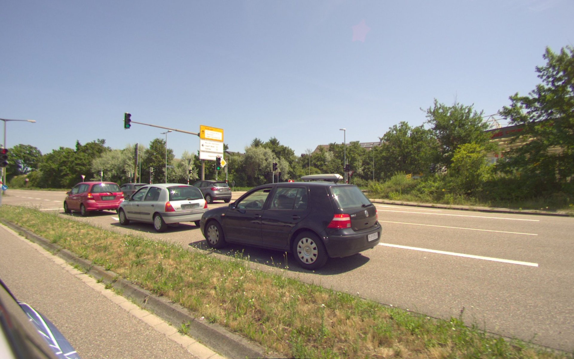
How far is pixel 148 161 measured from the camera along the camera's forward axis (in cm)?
5728

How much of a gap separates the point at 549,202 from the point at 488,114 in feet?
46.4

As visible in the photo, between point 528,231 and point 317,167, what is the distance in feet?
208

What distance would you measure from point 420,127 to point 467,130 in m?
17.2

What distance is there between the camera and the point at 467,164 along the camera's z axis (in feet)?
65.1

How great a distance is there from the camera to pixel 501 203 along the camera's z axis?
1722 cm

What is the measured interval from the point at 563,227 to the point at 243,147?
187ft

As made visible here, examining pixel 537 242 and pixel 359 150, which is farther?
pixel 359 150

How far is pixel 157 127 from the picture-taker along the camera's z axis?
2474cm

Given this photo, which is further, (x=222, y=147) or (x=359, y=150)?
(x=359, y=150)

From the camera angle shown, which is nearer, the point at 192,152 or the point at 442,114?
the point at 442,114

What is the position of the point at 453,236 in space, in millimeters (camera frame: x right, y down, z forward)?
(4422, 1460, 7719)

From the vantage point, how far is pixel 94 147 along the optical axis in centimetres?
6336

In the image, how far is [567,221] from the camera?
10345 mm

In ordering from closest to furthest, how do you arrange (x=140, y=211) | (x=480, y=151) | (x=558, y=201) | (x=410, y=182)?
1. (x=140, y=211)
2. (x=558, y=201)
3. (x=480, y=151)
4. (x=410, y=182)

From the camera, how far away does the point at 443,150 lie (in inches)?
980

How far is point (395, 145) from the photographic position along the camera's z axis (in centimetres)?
3833

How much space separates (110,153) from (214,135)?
40727 millimetres

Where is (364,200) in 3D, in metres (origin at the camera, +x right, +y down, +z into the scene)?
(1.41, 0.37, 5.14)

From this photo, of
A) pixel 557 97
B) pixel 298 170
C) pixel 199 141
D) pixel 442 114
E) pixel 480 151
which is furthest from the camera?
pixel 298 170

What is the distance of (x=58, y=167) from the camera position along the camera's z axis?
66.5 metres

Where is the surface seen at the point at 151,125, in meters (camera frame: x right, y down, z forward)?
(-10.67, -4.21, 24.28)

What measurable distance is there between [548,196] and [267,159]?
5111cm
